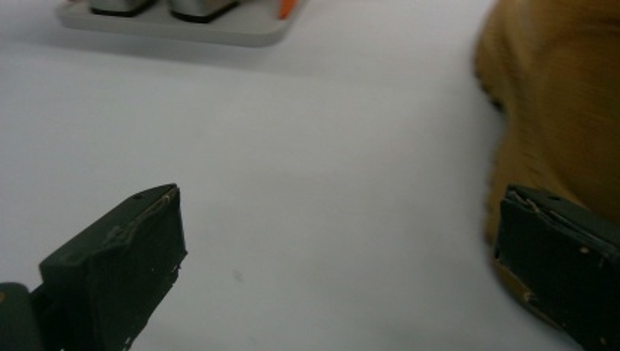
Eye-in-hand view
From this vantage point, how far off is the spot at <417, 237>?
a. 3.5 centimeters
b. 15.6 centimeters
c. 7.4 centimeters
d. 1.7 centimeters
b
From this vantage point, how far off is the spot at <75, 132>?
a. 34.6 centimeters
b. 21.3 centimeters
b
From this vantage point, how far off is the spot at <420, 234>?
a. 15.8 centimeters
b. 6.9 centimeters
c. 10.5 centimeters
a
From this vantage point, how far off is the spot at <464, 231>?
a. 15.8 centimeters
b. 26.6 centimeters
a
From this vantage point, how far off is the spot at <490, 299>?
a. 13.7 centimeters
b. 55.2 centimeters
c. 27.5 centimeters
a
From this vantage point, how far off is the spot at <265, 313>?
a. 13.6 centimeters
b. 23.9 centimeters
a
